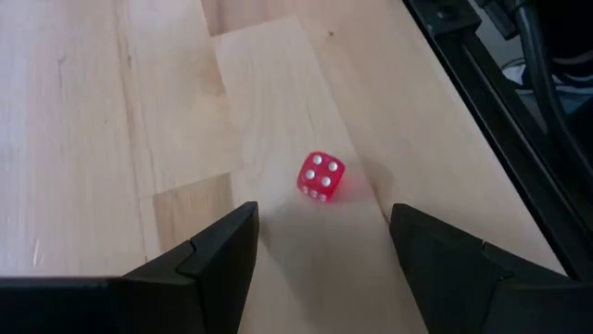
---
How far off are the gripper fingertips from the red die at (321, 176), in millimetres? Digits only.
19
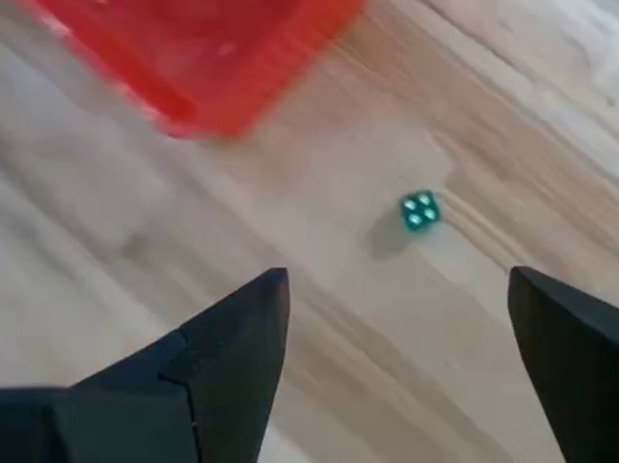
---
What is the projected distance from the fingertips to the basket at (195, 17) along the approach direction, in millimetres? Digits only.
126
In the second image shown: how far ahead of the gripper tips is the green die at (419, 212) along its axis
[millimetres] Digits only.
69
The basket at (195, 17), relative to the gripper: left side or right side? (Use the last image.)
left
